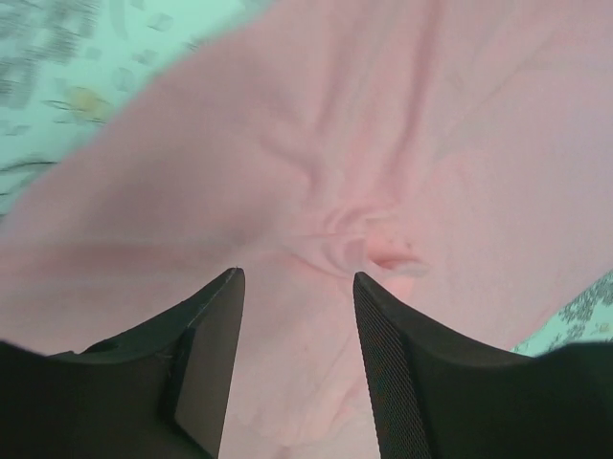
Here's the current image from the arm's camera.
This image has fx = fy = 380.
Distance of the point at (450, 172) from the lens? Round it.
Approximately 0.23 m
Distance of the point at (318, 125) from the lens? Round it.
Approximately 0.20 m
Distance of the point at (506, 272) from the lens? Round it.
Approximately 0.27 m
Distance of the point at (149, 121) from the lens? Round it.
Approximately 0.18 m
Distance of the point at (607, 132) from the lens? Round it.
Approximately 0.24 m
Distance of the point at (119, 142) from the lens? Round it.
Approximately 0.18 m
